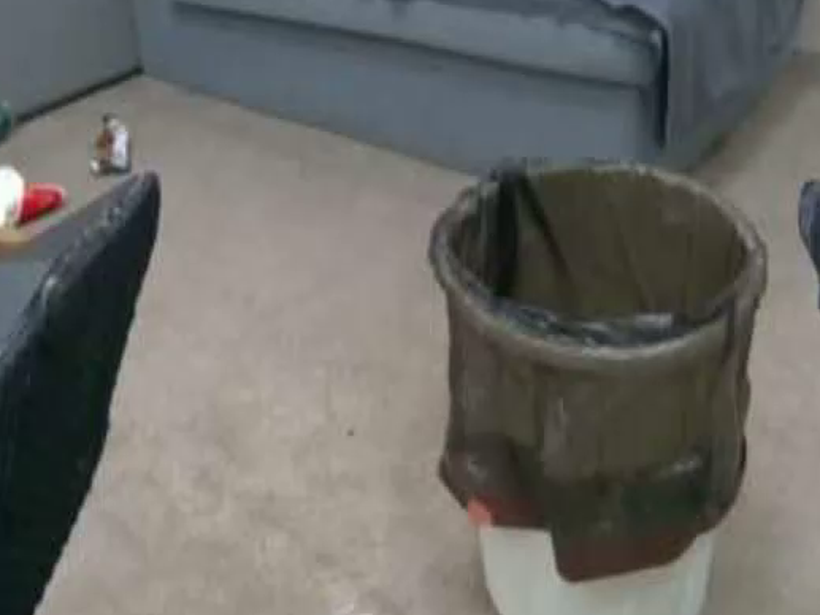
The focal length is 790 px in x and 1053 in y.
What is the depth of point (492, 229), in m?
0.710
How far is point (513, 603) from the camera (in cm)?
65.6
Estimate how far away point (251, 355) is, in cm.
104.4
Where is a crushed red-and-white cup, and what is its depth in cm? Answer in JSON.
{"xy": [13, 200], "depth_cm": 143.6}
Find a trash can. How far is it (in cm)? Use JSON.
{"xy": [606, 284], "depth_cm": 74.2}
